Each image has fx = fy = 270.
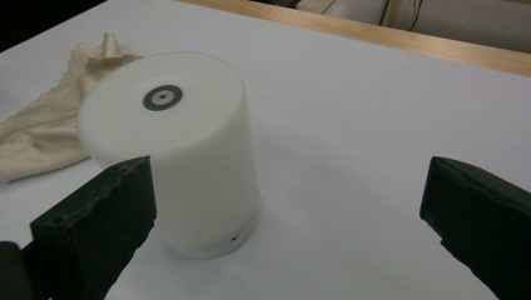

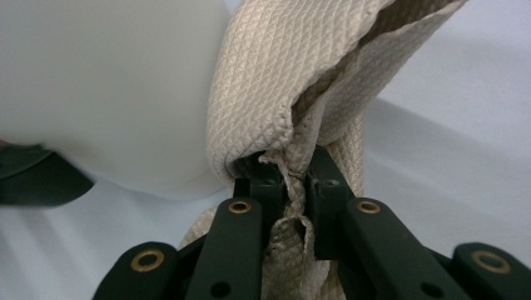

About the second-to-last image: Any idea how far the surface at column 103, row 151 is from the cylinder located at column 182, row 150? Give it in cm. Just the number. 3.8
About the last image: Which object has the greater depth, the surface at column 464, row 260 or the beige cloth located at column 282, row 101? beige cloth located at column 282, row 101
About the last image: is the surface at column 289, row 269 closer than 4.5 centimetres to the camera no
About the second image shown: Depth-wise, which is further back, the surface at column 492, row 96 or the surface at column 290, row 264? surface at column 492, row 96
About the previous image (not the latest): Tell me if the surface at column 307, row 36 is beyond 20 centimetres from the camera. yes
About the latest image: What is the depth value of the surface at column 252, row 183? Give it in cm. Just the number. 8.0
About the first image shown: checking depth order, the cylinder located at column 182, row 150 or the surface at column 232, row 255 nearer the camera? cylinder located at column 182, row 150
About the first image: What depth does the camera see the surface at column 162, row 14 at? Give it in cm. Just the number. 47.1
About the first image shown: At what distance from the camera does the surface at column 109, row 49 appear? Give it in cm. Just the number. 34.3
